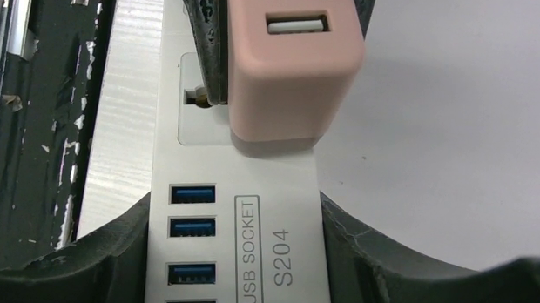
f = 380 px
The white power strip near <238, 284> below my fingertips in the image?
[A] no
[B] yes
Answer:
[B]
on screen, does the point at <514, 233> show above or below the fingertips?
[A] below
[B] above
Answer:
[A]
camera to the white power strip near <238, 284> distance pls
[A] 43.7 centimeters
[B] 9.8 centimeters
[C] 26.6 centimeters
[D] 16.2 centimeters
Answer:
[B]
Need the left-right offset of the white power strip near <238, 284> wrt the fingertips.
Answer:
0.1 centimeters right
